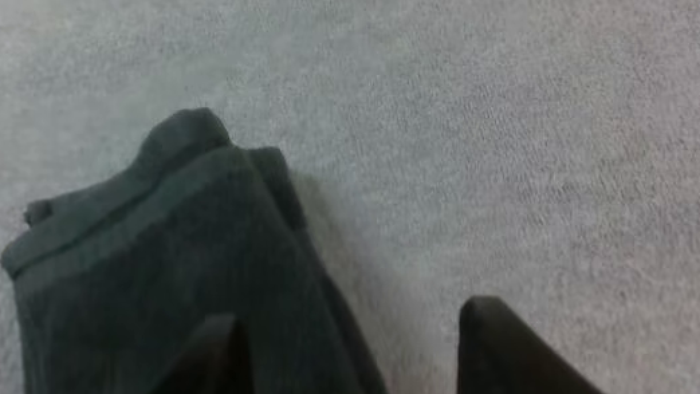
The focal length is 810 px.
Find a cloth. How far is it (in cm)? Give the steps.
Pixel: (188, 237)
Endpoints: (24, 358), (319, 265)
Size in pixels = √((319 - 24)² + (358 - 265)²) = 309 px
True size ≈ 14.5 cm
Distance from the camera = focal length · true size / size in pixels = 810 · 14.5 / 309 = 38.0 cm
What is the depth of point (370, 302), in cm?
40.0
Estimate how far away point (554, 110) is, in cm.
40.9
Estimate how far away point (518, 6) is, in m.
0.426
